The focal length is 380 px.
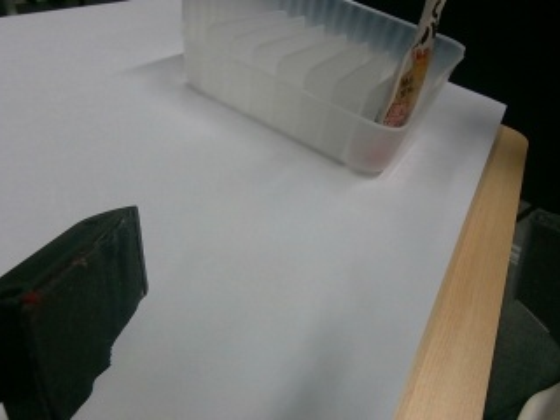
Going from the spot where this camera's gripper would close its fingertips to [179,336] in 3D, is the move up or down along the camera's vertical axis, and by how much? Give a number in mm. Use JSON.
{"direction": "down", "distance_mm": 54}

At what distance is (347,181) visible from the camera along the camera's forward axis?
307mm

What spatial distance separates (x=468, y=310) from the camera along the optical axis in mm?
252

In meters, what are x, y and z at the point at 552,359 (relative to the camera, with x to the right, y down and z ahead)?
(0.206, 0.113, 0.278)

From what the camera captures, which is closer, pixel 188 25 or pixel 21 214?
pixel 21 214

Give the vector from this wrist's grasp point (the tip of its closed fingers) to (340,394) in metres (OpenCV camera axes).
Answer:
(0.015, 0.081, 0.067)

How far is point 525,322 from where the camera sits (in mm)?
294

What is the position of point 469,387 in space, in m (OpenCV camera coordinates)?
(0.108, 0.101, 0.211)

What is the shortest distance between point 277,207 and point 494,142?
32.6 cm

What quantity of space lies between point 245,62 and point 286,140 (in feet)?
0.238

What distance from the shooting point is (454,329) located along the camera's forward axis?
0.781 ft

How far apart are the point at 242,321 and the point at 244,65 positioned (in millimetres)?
211

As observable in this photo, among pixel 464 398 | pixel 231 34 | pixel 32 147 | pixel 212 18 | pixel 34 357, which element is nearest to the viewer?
pixel 34 357

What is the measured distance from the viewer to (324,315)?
0.210m

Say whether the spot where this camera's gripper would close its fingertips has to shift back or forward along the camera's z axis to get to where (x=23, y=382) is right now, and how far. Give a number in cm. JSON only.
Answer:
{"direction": "back", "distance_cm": 5.5}

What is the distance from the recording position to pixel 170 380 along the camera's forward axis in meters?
0.171

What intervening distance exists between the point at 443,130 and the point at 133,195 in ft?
1.070

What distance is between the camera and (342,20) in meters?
0.387

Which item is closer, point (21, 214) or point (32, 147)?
point (21, 214)

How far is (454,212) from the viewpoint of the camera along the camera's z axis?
0.303 meters

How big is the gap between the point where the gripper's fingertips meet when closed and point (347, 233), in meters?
0.153

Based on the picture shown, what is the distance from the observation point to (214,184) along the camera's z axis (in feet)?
0.902

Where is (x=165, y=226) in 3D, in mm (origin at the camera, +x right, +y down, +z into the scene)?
(-70, 10, 237)

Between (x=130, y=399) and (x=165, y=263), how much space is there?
0.075 metres

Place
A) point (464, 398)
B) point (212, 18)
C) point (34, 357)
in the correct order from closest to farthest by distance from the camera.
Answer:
point (34, 357), point (464, 398), point (212, 18)

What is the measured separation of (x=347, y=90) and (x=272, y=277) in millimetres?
161

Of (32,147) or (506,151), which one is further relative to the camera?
(506,151)
